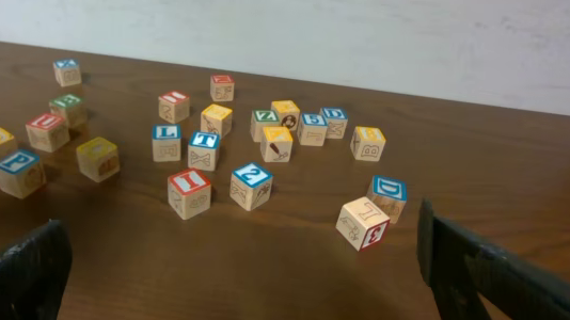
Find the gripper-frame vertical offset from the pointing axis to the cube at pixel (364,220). down 0.126 meters
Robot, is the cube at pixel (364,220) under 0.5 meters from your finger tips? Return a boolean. true
